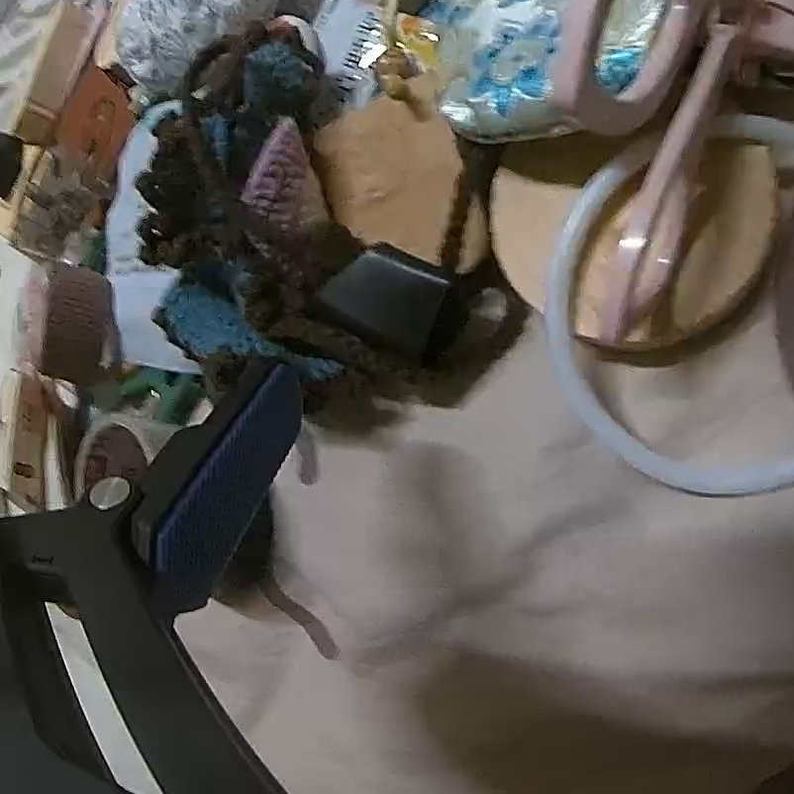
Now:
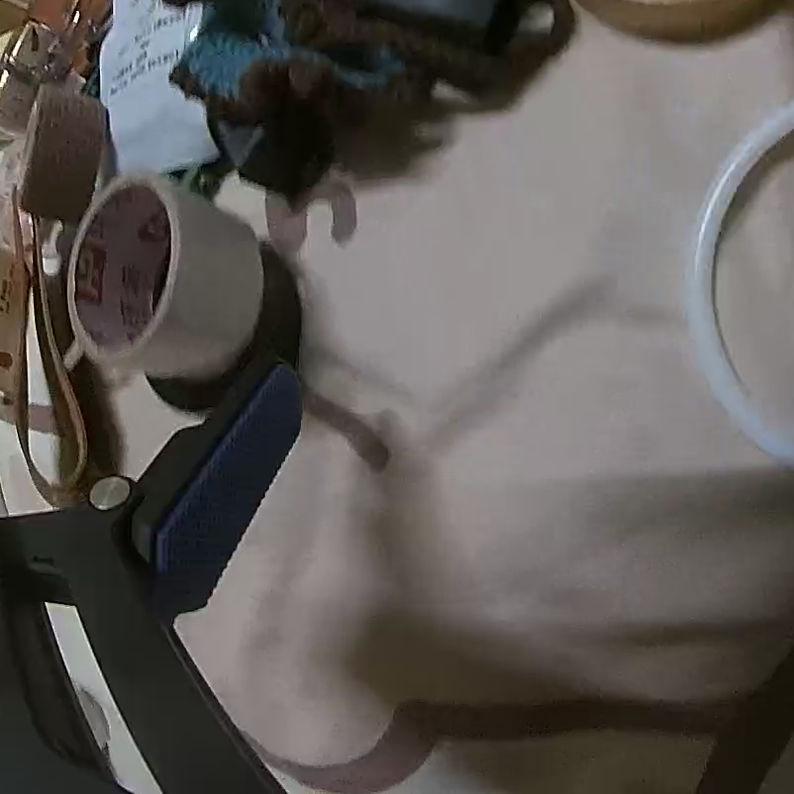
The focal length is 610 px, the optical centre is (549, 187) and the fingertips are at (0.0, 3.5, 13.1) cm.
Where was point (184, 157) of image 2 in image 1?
[176, 365]
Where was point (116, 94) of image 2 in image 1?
[119, 276]
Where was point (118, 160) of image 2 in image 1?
[121, 342]
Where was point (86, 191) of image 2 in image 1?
[94, 368]
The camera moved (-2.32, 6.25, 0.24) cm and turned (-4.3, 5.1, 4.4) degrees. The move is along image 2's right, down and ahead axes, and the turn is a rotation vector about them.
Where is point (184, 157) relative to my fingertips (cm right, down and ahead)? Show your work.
Match in image 1: (176, 365)
Lens distortion: too large to triangulate
Estimated depth ≈ 15.3 cm
Right of the camera ≈ -10.5 cm
Down from the camera ≈ -0.8 cm
From the fingertips = (right, down, depth) - fingertips = (-10.5, -0.8, 15.3) - (0.0, 3.5, 13.1) = (-10.5, -4.3, 2.2) cm
Between the fingers? no
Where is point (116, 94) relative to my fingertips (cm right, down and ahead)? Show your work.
Match in image 1: (119, 276)
Lens distortion: too large to triangulate
Estimated depth ≈ 16.4 cm
Right of the camera ≈ -14.5 cm
Down from the camera ≈ -3.1 cm
From the fingertips = (right, down, depth) - fingertips = (-14.5, -3.1, 16.4) - (0.0, 3.5, 13.1) = (-14.5, -6.6, 3.3) cm
Between the fingers? no
